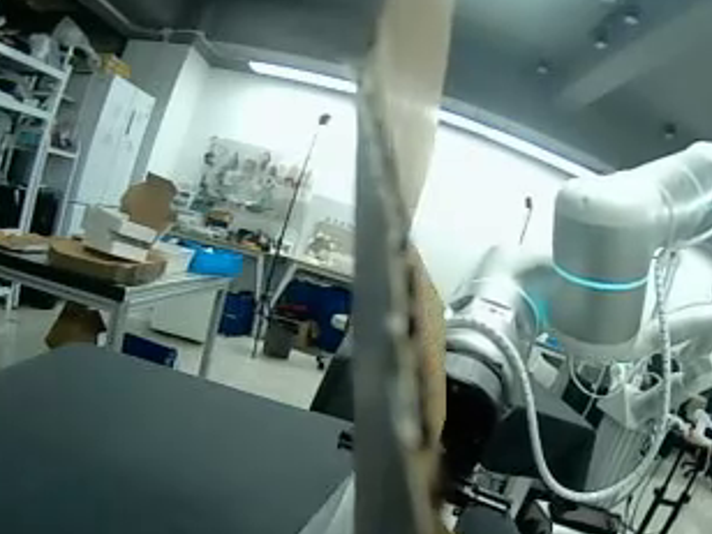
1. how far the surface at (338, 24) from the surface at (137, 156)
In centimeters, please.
222.5
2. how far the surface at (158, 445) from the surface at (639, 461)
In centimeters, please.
192.2
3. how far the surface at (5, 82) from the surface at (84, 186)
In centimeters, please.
115.5
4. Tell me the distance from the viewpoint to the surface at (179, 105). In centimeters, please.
444.9
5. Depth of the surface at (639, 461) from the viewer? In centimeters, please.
165.4
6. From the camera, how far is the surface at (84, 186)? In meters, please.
3.362
